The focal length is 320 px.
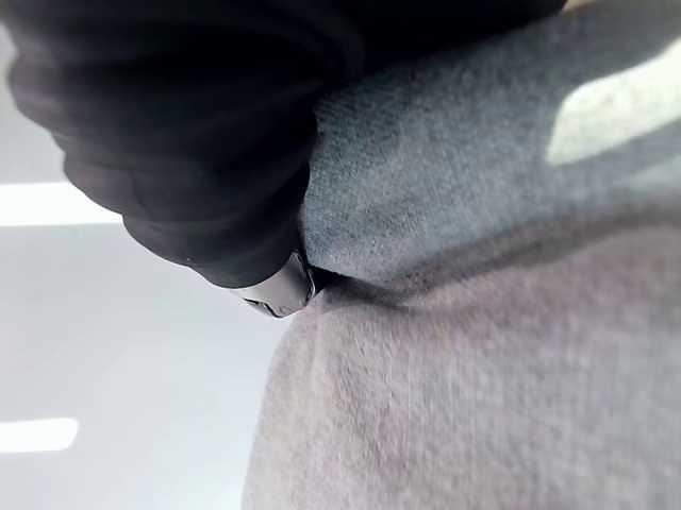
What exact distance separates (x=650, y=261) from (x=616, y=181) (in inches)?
0.51

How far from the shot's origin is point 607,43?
0.04m

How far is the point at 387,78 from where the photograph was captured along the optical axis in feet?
0.17

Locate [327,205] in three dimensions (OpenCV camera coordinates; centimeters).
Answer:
(-0.1, -1.3, 6.7)

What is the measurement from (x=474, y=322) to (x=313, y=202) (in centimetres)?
4.0

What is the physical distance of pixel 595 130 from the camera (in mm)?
47

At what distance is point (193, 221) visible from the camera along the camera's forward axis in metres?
0.06

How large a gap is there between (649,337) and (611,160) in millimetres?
26

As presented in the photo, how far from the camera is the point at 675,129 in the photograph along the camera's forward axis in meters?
0.04

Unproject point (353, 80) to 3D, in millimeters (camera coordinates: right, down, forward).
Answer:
(3, -30, 51)

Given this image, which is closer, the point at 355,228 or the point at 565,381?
the point at 565,381

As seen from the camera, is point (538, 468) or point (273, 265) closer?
point (538, 468)

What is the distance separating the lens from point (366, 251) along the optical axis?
7.1 centimetres

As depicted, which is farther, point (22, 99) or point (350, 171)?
point (350, 171)

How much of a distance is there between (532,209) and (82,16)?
66 millimetres

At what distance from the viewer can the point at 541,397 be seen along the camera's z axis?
4.9 cm

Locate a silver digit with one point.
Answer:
[277, 289]

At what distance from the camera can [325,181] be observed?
0.06m
